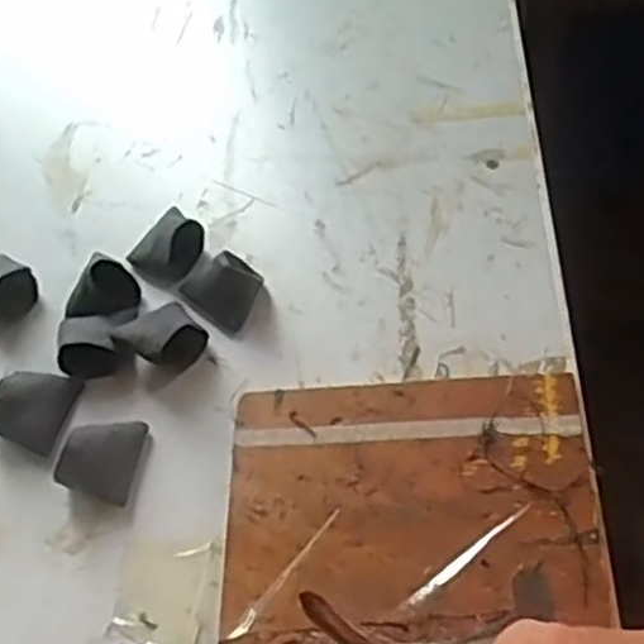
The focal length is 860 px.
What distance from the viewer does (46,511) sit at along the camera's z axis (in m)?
0.46

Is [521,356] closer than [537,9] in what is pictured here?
Yes

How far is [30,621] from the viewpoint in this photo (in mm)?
436

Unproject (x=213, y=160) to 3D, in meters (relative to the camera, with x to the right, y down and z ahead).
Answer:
(-0.066, -0.103, 0.560)

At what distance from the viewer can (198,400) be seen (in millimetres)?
478

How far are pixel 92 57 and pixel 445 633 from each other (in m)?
0.45

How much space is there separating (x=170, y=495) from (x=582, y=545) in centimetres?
20.8

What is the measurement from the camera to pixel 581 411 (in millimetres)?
426

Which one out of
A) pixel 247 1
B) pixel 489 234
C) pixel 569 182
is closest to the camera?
pixel 489 234

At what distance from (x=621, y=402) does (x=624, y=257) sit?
0.877 feet

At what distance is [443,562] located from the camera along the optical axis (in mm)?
401

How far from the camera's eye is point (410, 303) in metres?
0.49

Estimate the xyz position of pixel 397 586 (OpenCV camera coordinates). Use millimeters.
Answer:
(37, 123, 400)

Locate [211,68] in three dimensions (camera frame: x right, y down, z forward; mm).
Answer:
(-71, -172, 596)

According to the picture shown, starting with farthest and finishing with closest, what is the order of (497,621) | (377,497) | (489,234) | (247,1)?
(247,1) → (489,234) → (377,497) → (497,621)

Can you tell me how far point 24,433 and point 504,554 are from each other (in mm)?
252

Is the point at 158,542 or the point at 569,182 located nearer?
the point at 158,542

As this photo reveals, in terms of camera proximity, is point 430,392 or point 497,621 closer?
point 497,621

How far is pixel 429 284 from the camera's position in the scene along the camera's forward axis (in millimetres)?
491

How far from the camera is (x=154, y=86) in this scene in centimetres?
59.6

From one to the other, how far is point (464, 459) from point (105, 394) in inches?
7.74

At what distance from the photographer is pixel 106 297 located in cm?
50.1

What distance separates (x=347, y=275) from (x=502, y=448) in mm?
143
